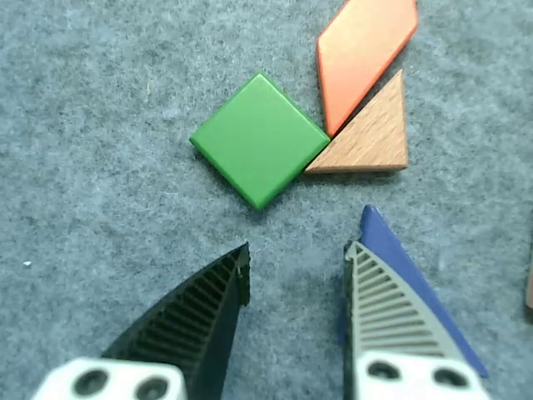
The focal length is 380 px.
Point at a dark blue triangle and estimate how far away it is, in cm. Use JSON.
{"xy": [378, 237], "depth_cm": 12.4}
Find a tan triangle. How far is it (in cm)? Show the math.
Position in the image: (371, 143)
Endpoints: (352, 120), (403, 168)
Size in the image = √((403 - 352)² + (168 - 120)²) = 70 px
True size ≈ 2.4 cm
Depth = focal length × true size / size in the image = 380 × 2.4 / 70 = 13.0 cm
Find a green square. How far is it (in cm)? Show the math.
Position in the image: (260, 141)
Endpoints: (224, 105), (295, 175)
Size in the image = √((295 - 224)² + (175 - 105)²) = 100 px
True size ≈ 3.4 cm
Depth = focal length × true size / size in the image = 380 × 3.4 / 100 = 12.9 cm
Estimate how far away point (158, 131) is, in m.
0.139
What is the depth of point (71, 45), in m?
0.144
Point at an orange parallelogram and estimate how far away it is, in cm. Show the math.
Position in the image: (360, 43)
Endpoints: (323, 30), (380, 74)
Size in the image = √((380 - 323)² + (74 - 30)²) = 72 px
True size ≈ 2.5 cm
Depth = focal length × true size / size in the image = 380 × 2.5 / 72 = 13.2 cm
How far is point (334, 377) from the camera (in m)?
0.128
